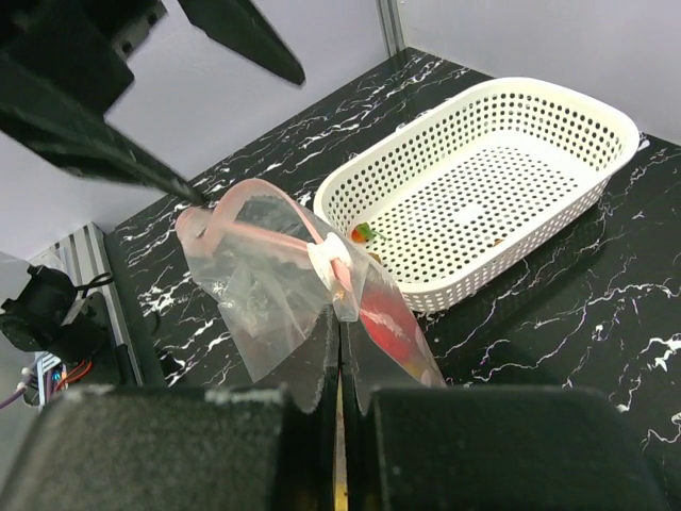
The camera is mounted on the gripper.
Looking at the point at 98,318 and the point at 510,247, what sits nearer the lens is the point at 510,247.
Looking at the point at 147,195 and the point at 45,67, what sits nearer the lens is the point at 45,67.
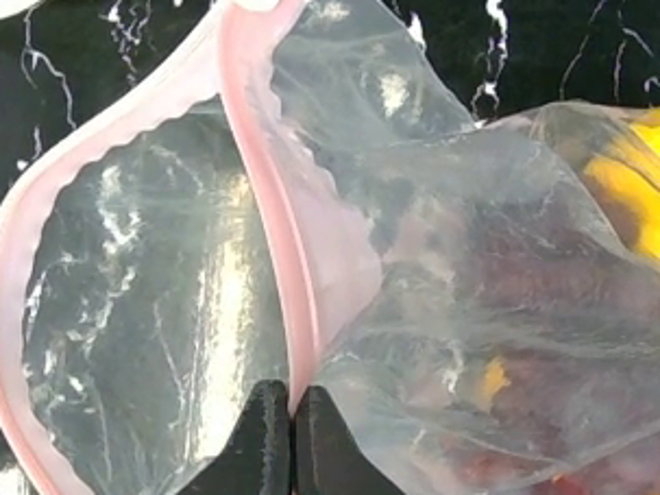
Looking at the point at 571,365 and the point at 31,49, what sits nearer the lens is the point at 571,365.
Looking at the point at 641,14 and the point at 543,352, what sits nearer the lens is the point at 543,352.
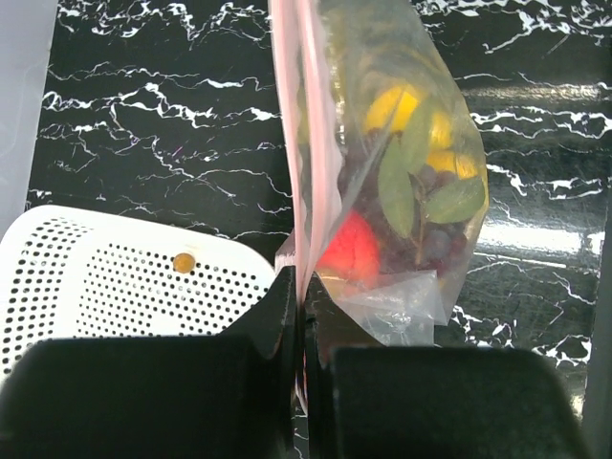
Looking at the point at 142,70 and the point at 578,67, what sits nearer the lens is the point at 578,67.
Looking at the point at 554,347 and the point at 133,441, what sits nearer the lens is the point at 133,441.
